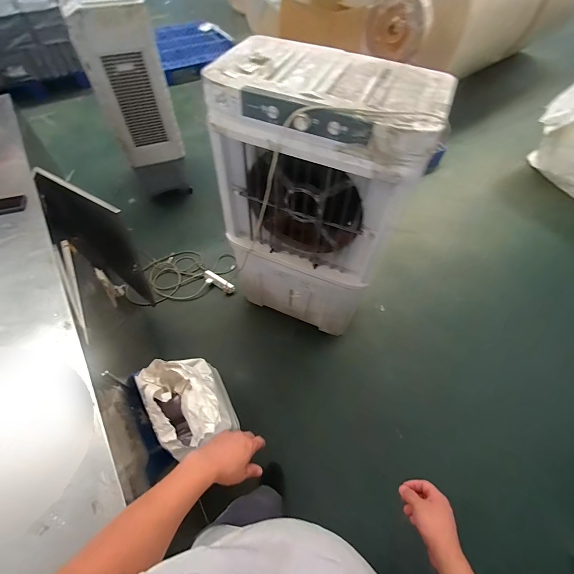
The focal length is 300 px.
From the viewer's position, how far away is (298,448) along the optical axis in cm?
188.4

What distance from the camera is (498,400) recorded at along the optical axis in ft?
4.958

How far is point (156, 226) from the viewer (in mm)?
2355

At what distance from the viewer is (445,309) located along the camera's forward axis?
180.9 centimetres

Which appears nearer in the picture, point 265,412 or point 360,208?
point 360,208

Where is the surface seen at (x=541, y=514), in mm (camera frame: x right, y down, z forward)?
(1036, 927, 1224)

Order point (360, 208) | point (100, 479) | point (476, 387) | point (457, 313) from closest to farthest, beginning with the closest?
point (100, 479), point (360, 208), point (476, 387), point (457, 313)

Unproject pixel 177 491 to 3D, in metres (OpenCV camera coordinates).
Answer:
(-0.172, 0.319, 0.470)

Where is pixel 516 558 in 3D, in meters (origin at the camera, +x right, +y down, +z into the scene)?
(0.930, 1.097, 1.214)

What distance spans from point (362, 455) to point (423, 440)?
37.9cm

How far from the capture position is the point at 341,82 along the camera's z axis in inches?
34.75

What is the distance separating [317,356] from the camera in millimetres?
1923

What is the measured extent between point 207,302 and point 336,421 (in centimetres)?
112.6

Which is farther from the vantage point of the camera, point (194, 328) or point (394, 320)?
point (394, 320)

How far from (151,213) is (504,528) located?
2.740 metres

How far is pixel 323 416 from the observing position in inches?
75.92

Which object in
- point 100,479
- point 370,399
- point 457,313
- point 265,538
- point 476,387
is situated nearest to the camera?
point 265,538

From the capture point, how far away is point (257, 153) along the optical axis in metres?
1.019

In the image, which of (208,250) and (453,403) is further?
(208,250)

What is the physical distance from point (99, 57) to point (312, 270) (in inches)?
61.28

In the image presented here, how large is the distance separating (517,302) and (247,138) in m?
1.557

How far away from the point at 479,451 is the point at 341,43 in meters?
2.609

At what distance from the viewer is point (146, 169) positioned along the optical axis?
2067 mm
